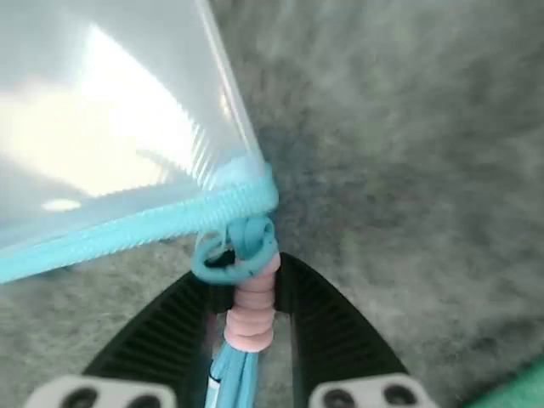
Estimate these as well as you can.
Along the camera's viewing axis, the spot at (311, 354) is 3.5 inches out.
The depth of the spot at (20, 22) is 4.5 inches.
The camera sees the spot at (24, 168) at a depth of 5.0 inches.
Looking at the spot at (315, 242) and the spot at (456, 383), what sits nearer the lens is the spot at (315, 242).
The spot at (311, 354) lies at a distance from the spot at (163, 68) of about 3.5 inches.
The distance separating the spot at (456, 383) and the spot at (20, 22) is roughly 8.4 inches.
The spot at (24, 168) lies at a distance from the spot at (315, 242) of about 4.0 inches.
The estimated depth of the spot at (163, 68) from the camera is 4.5 inches.
